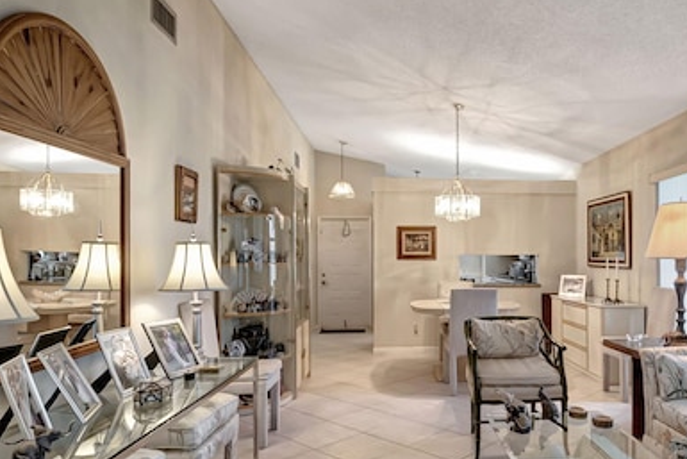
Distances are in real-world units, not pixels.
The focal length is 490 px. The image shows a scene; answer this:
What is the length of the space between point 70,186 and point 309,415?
8.50 ft

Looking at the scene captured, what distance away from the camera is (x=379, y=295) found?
6801mm

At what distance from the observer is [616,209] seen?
5.19 meters

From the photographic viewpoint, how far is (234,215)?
435cm

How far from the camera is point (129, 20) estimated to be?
9.55ft

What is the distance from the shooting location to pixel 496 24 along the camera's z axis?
313 centimetres

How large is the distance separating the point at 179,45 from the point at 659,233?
3514 mm

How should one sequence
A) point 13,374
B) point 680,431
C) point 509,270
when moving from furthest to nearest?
point 509,270 → point 680,431 → point 13,374

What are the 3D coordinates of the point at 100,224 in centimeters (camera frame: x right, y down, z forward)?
(-110, -1, 254)

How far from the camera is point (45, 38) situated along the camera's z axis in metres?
2.20

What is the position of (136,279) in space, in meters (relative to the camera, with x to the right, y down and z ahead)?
(-1.10, 0.29, 2.93)

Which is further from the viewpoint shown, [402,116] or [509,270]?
[509,270]

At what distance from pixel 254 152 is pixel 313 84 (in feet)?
3.06

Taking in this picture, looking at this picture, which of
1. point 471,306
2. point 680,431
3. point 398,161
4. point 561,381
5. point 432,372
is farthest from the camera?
point 398,161

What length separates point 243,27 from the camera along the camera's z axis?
4.42m

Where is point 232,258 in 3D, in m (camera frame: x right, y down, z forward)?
(-0.88, 0.26, 4.33)

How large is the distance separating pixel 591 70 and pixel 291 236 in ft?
9.56

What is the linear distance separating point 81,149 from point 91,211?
0.91 ft

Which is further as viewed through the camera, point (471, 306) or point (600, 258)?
point (600, 258)

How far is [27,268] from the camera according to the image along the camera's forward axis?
2051mm

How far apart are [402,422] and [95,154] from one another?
9.01ft

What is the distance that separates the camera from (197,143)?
149 inches

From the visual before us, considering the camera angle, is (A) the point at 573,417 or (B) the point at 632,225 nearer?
(A) the point at 573,417
